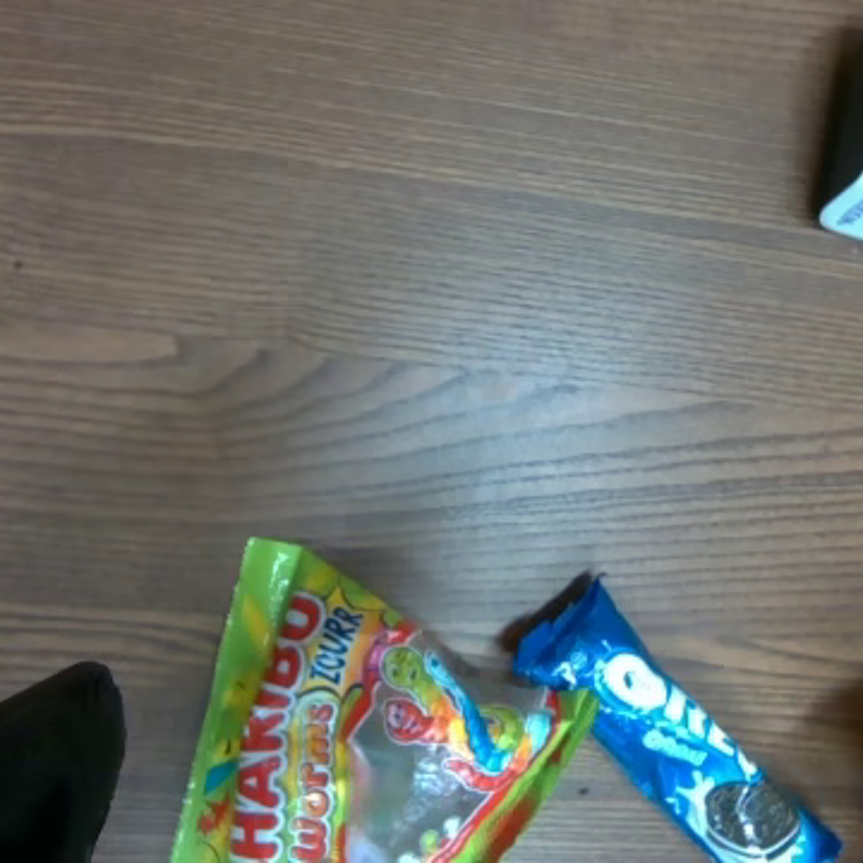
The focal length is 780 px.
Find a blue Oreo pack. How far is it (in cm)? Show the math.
Pixel: (739, 813)
Edge pixels: (637, 787), (711, 718)
Apparent size = sqrt((711 - 637)^2 + (787 - 718)^2) = 101 px
Actual size ≈ 4.7 cm
Depth = focal length * actual size / apparent size = 780 * 4.7 / 101 = 36.3 cm
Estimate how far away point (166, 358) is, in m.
0.349
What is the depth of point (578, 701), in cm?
34.6
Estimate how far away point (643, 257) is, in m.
0.393
